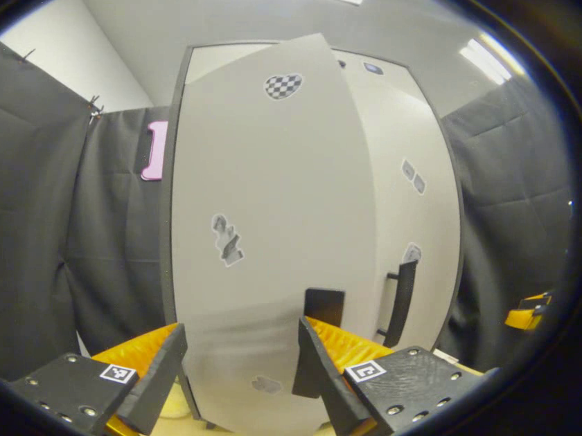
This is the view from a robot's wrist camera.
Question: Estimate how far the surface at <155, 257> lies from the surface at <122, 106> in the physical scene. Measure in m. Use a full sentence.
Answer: Taking depth into account, the surface at <122, 106> and the surface at <155, 257> are 1.894 m apart.

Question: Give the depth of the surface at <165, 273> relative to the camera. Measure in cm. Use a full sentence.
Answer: Measured from the camera, the surface at <165, 273> is 28.5 cm away.

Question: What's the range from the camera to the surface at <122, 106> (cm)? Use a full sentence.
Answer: The surface at <122, 106> sits 142.2 cm from the camera.

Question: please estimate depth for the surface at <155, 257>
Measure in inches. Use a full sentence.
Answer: The depth of the surface at <155, 257> is 29.5 in.

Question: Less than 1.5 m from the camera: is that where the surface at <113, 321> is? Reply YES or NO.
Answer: YES

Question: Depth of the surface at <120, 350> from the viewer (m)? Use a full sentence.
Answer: The surface at <120, 350> sits 0.070 m from the camera.

